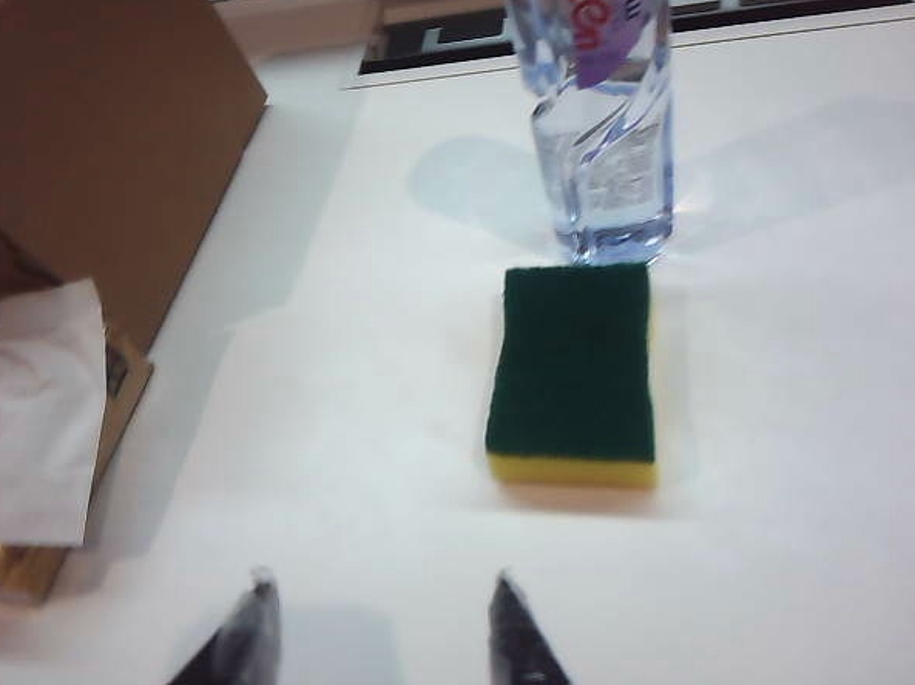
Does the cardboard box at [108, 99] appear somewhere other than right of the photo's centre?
yes
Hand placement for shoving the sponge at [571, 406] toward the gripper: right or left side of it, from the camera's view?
right
